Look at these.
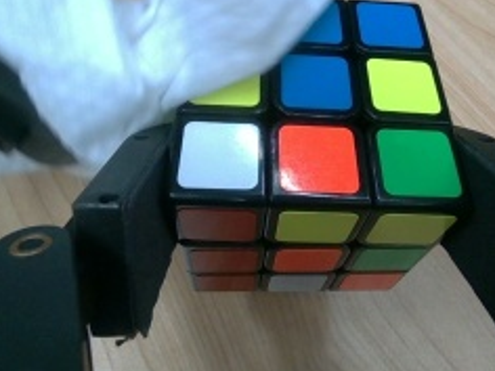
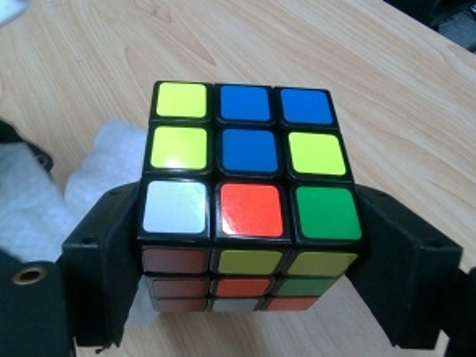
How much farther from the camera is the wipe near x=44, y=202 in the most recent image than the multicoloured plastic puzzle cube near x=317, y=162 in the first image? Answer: 5.5cm.
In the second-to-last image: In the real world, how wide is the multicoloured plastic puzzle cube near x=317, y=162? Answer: 5.1cm.
